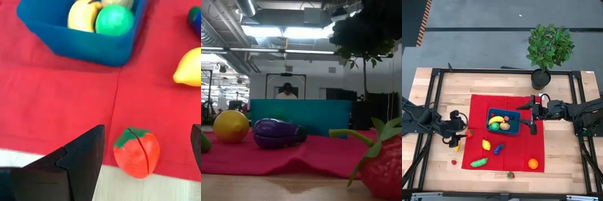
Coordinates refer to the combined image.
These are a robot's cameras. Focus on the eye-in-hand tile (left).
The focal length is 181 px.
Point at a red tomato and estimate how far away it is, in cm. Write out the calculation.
Position in the image: (137, 152)
Edge pixels: (121, 169), (153, 134)
Size in the image = √((153 − 121)² + (169 − 134)²) = 47 px
Actual size ≈ 4.1 cm
Depth = focal length × actual size / size in the image = 181 × 4.1 / 47 = 15.8 cm
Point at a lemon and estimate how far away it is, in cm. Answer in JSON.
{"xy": [199, 66], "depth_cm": 19.1}
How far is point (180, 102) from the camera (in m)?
0.209
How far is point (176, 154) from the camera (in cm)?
18.2
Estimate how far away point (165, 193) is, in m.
0.169
